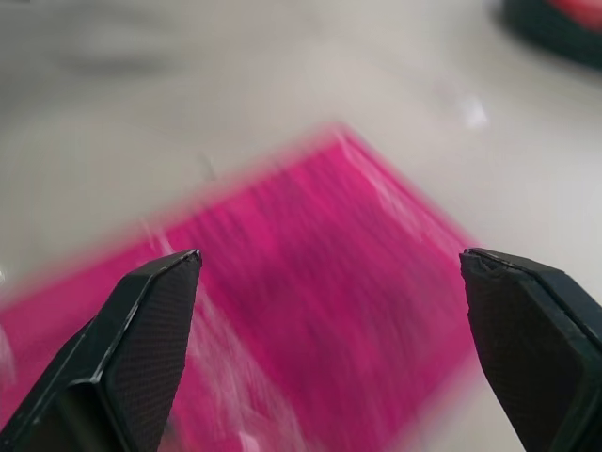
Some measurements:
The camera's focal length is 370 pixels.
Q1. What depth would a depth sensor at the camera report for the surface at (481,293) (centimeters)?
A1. 8.9

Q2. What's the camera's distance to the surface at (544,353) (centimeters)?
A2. 6.5

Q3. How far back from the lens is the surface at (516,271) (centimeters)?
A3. 7.6

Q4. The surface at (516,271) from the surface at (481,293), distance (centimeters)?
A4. 1.5

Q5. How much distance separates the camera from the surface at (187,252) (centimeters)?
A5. 9.6

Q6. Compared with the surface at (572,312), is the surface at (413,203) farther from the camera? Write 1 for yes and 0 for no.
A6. 1

